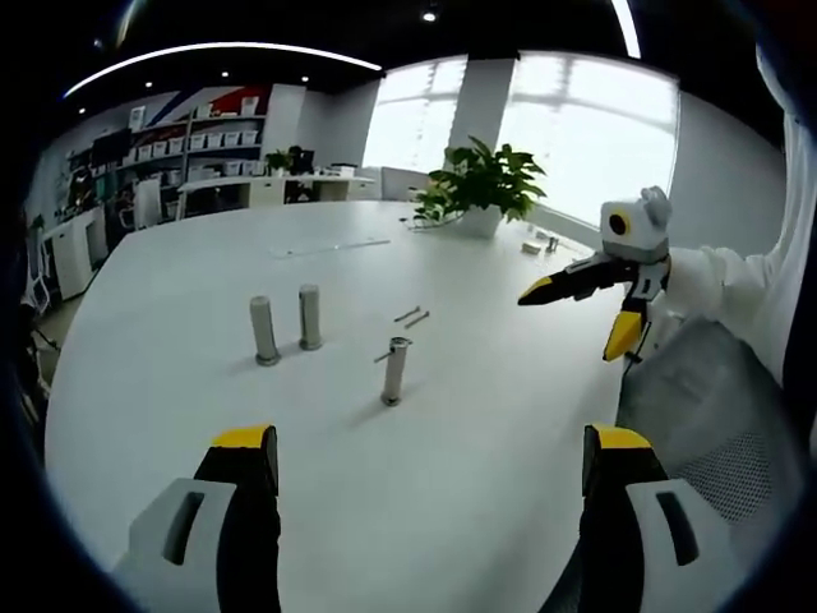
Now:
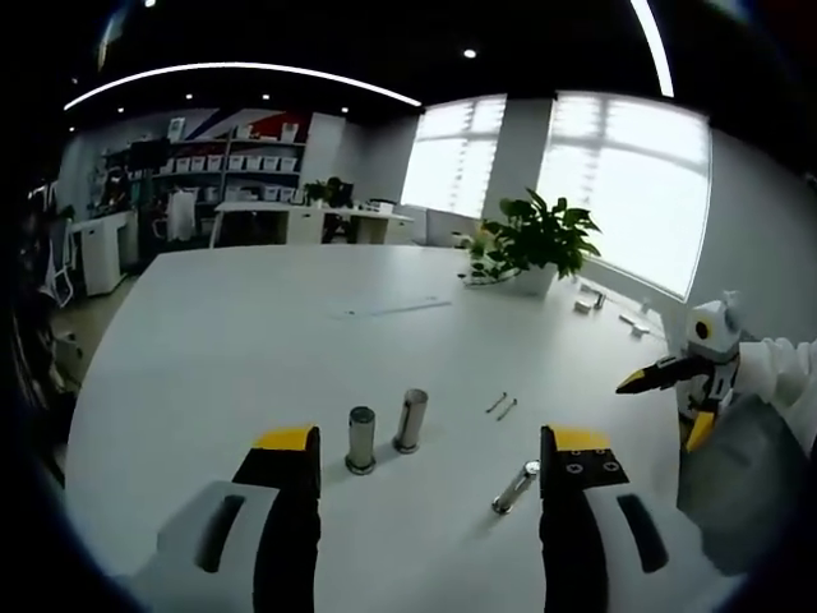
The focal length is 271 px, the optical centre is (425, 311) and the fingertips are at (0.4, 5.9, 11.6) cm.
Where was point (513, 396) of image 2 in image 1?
[426, 309]
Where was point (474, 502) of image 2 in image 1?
[357, 392]
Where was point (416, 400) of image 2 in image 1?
[309, 292]
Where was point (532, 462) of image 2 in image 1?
[401, 339]
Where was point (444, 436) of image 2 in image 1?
[349, 338]
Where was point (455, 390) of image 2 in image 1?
[370, 304]
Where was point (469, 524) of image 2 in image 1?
[351, 410]
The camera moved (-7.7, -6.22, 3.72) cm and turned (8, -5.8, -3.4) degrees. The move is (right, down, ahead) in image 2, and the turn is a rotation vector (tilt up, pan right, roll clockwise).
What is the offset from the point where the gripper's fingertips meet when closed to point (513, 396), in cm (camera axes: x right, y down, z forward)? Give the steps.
Match in image 1: (426, 309)
Lens distortion: too large to triangulate
Depth by eye ≈ 34.1 cm
Right of the camera ≈ 12.0 cm
Down from the camera ≈ 11.5 cm
From the fingertips = (right, down, depth) - fingertips = (12.0, 11.5, 34.1) - (0.4, 5.9, 11.6) = (11.6, 5.6, 22.5) cm
If I closed now, would that point be between the fingertips? no
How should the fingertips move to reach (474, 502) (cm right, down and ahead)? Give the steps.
Match in image 1: (357, 392)
Lens distortion: too large to triangulate
Depth by eye ≈ 18.6 cm
Right of the camera ≈ 4.2 cm
Down from the camera ≈ 16.2 cm
From the fingertips = (right, down, depth) - fingertips = (4.2, 16.2, 18.6) - (0.4, 5.9, 11.6) = (3.8, 10.3, 7.0) cm
If I closed now, would that point be between the fingertips? no
